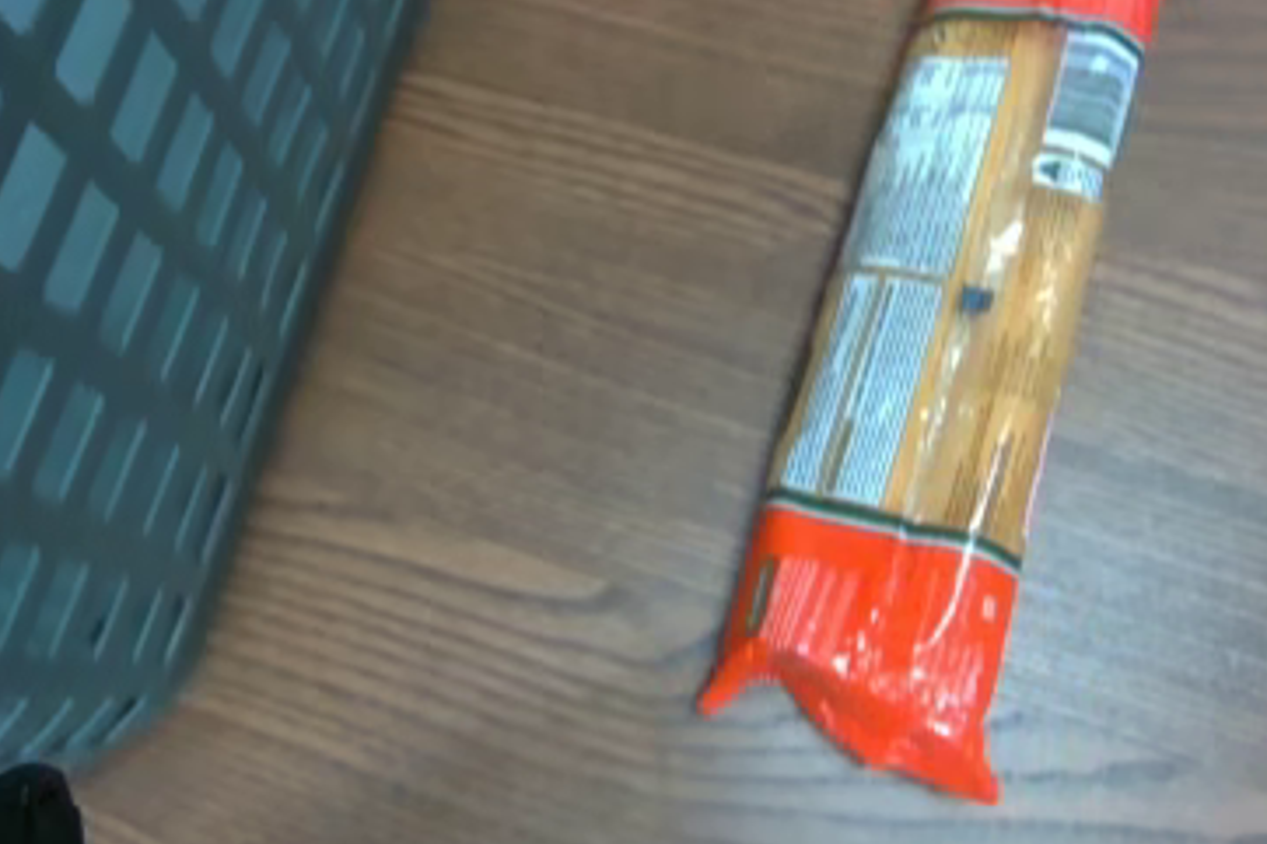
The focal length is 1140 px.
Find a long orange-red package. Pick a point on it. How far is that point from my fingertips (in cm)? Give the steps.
Where the fingertips would meet: pixel (649, 832), depth ≈ 9.5 cm
Long orange-red package: pixel (869, 621), depth ≈ 32.5 cm
Ahead = object depth − fingertip depth = 32.5 − 9.5 = 23.0 cm
Right of the fingertips ≈ 6.1 cm
Down from the fingertips ≈ 2.1 cm
Straight-line distance = √(ahead² + right² + down²) = √(23.0² + 6.1² + 2.1²) = 23.9 cm
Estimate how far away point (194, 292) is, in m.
0.290
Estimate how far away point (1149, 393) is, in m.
0.376
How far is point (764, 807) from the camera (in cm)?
34.7
